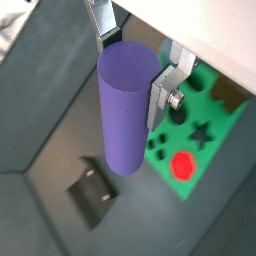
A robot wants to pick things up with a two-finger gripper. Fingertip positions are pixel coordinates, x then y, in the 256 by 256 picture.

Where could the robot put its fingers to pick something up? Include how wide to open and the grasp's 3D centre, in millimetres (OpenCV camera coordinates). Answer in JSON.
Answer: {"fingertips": [[99, 188], [100, 158]], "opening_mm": 64, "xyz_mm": [-73, 100, 456]}

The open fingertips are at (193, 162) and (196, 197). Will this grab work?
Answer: No

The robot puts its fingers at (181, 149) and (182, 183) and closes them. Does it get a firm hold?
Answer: Yes

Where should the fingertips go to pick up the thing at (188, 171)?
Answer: [[178, 146], [185, 185]]

